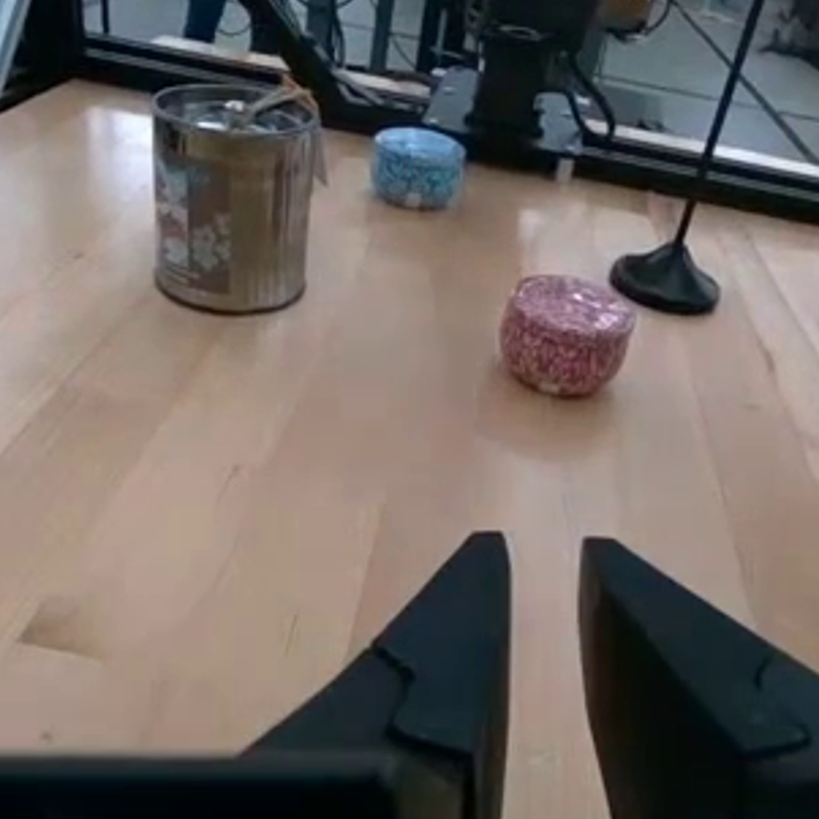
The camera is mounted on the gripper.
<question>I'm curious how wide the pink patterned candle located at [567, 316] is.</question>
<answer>Roughly 6.0 cm.</answer>
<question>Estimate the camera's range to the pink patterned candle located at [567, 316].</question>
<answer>The camera is 41.2 cm from the pink patterned candle located at [567, 316].</answer>
